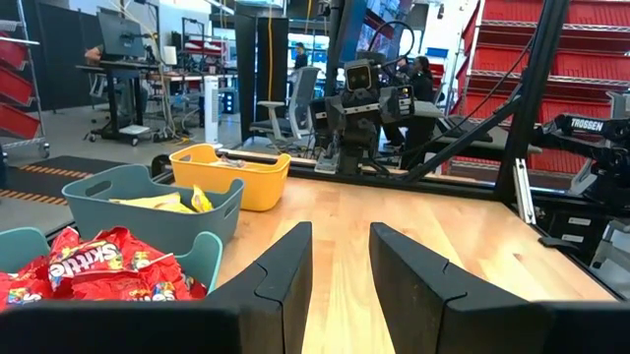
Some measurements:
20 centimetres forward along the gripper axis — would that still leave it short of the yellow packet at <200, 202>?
Yes.
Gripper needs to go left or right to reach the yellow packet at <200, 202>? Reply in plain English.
The answer is left.
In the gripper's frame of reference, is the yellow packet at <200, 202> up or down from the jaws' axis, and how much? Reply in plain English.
The gripper should go 11.8 centimetres down.
